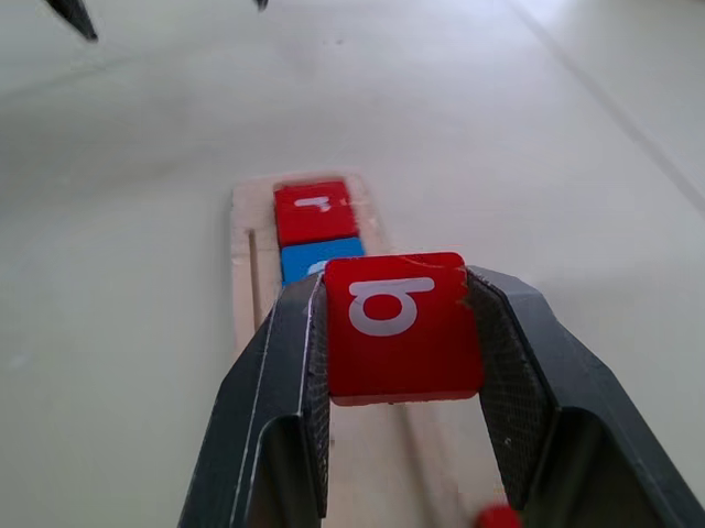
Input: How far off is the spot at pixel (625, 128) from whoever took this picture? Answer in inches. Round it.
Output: About 9 inches.
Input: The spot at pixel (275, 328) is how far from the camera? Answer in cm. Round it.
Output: About 7 centimeters.
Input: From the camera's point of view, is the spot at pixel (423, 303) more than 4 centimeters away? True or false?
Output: True.
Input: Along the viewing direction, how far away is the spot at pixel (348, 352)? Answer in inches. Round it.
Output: About 4 inches.
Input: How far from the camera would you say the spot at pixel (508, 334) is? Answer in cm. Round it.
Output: About 7 centimeters.
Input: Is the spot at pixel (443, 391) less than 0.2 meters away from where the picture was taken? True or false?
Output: True.
